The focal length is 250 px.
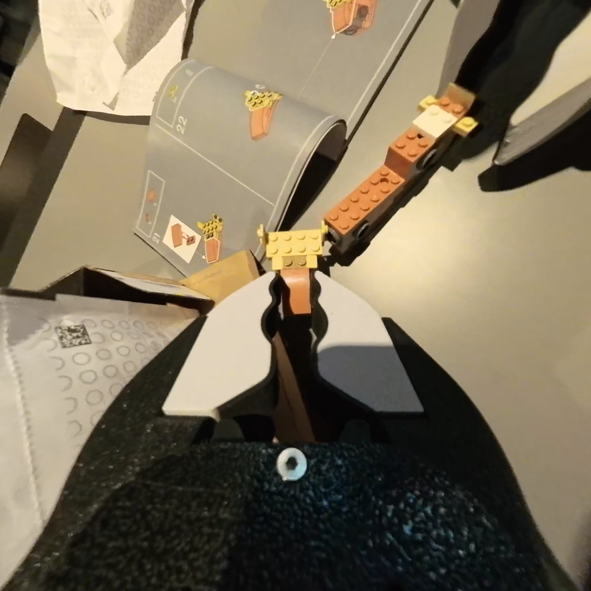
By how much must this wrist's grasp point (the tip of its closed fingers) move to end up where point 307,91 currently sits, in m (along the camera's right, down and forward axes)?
(0.009, -0.142, 0.042)

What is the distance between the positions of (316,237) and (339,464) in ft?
0.370

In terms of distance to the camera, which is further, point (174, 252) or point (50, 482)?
point (174, 252)

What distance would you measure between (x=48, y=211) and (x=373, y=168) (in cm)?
36.7

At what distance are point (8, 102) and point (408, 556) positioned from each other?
0.596 meters

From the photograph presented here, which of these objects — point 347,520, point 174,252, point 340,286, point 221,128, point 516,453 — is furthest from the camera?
point 174,252

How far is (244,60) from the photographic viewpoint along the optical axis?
0.683 ft

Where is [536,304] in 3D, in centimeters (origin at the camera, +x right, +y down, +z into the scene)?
(13.1, 0.5, 13.5)

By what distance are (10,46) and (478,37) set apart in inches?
110.46

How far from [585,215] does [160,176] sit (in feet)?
0.912

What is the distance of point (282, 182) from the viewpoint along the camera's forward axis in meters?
0.161

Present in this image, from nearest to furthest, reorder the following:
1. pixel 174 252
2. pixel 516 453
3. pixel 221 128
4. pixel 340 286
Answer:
pixel 340 286
pixel 516 453
pixel 221 128
pixel 174 252

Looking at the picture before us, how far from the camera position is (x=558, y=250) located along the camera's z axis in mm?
133

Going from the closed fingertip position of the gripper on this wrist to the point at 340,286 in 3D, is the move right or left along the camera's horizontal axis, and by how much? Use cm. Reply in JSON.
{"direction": "right", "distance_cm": 2.1}

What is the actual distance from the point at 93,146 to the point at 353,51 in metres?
0.281

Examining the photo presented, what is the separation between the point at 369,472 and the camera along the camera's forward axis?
0.048m

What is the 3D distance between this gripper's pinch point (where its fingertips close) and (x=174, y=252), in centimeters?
13.5

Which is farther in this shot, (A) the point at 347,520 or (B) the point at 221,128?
(B) the point at 221,128

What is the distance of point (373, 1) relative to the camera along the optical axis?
0.173 metres

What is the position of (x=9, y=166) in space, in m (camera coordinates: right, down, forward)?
(-0.381, -0.172, 0.330)

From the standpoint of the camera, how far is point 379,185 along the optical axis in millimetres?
139

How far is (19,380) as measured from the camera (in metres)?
0.085

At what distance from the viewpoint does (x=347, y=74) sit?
17.6cm

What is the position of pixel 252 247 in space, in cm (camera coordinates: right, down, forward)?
(-3.3, -3.7, 19.2)

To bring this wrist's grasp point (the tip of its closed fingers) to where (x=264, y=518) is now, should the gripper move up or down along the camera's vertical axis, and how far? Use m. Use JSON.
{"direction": "down", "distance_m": 0.049}

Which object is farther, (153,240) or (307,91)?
(153,240)

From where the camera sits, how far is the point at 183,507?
4.3cm
